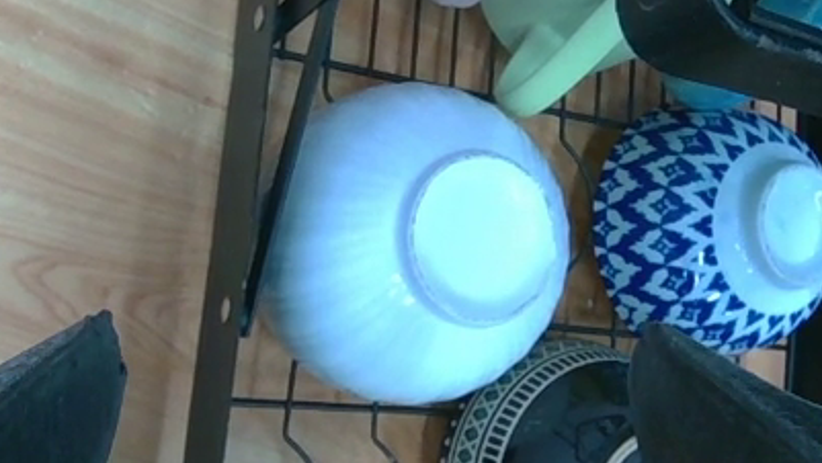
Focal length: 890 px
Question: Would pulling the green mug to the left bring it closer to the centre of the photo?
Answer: yes

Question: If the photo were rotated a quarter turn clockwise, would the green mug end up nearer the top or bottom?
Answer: bottom

